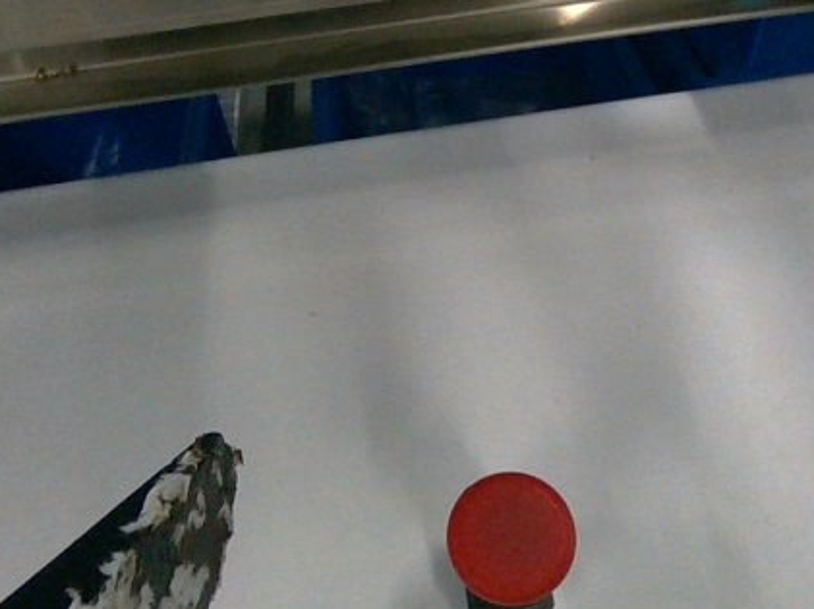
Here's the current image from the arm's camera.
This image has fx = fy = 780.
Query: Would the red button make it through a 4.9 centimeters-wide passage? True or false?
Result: True.
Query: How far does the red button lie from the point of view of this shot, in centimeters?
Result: 22.6
